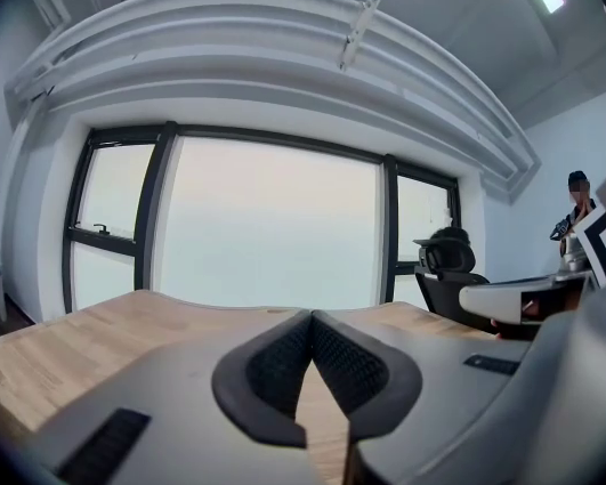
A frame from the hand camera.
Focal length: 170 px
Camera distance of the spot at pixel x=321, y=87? 0.783 metres
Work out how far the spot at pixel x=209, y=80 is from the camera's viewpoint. 0.669 metres
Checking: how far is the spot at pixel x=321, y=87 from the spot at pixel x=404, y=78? 0.496 metres
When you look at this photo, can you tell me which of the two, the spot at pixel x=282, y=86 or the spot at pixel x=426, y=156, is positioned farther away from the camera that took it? The spot at pixel x=426, y=156
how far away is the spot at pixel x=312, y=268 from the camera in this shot 1.141 metres
